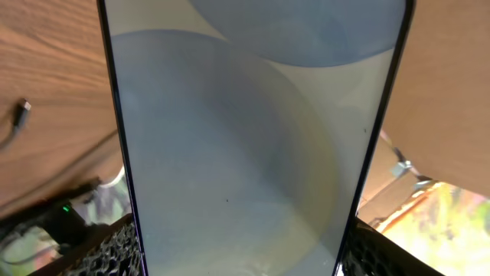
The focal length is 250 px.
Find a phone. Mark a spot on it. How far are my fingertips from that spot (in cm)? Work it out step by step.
Where the fingertips would meet: at (243, 226), depth ≈ 9.5 cm
Phone: at (253, 79), depth ≈ 6.9 cm
Forward = object depth - fingertip depth = 6.9 - 9.5 = -2.6 cm
Right of the fingertips ≈ 0.3 cm
Down from the fingertips ≈ -5.0 cm
Straight-line distance = sqrt(forward^2 + right^2 + down^2) = sqrt((-2.6)^2 + 0.3^2 + (-5.0)^2) = 5.6 cm
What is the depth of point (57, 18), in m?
0.199
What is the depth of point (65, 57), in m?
0.239
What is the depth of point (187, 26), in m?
0.064
